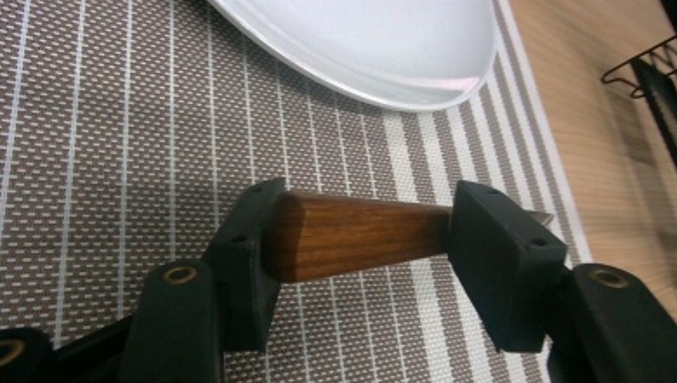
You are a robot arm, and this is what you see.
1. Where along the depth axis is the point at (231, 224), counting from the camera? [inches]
3.0 in or so.
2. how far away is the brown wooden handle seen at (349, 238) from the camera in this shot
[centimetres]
Depth: 8.2 cm.
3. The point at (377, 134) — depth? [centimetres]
Close to 16.6 cm.
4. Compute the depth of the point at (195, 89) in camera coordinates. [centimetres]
It's about 12.6 cm away.
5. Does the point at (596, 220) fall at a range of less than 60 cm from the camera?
Yes
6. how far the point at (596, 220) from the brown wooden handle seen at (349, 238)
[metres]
Estimated: 0.240 m.
